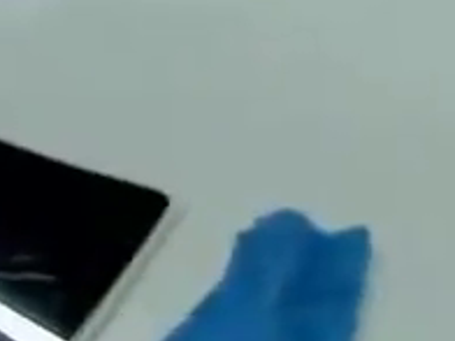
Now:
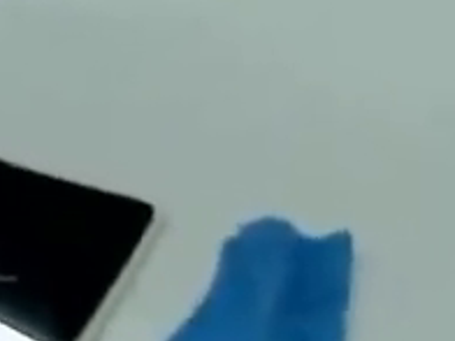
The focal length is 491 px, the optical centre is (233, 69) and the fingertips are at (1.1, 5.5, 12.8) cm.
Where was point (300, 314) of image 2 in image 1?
[307, 308]
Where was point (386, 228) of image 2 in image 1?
[405, 225]
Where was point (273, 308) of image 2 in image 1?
[280, 302]
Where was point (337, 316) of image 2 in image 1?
[349, 314]
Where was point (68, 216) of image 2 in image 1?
[84, 205]
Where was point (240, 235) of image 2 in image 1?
[255, 228]
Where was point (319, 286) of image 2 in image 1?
[329, 281]
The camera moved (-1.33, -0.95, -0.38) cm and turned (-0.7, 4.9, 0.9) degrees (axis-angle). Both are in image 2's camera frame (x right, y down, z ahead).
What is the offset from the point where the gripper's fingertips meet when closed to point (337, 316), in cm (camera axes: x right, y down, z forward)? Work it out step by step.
In image 1: (349, 314)
Lens distortion: noticeable, but triangulation still works here
Without the rotation = (349, 314) rotated by (0.7, -4.9, -0.9) degrees = (309, 301)
Shift in x = 309 − 337 = -28 px
Pixels from centre = 309 − 233 = 76 px
Depth = (focal length × move right − pixels from centre × move ahead) ÷ shift = (491 × (-1.33) − 76 × (-0.38)) ÷ (-28) = (-653.03 − (-28.88)) ÷ (-28) = -624.15 ÷ (-28) = 22.3 cm
Right of the camera ≈ 5.3 cm
Down from the camera ≈ 12.6 cm
From the fingertips = (right, down, depth) − fingertips = (5.3, 12.6, 22.3) − (1.1, 5.5, 12.8) = (4.2, 7.1, 9.5) cm
If I closed now, would that point be between the fingertips? no
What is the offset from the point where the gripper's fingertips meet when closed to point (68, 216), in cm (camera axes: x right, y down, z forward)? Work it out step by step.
In image 1: (84, 205)
Lens distortion: too large to triangulate
Estimated depth ≈ 30.1 cm
Right of the camera ≈ -10.9 cm
Down from the camera ≈ 9.8 cm
From the fingertips = (right, down, depth) − fingertips = (-10.9, 9.8, 30.1) − (1.1, 5.5, 12.8) = (-12.0, 4.3, 17.3) cm
If I closed now, would that point be between the fingertips? no
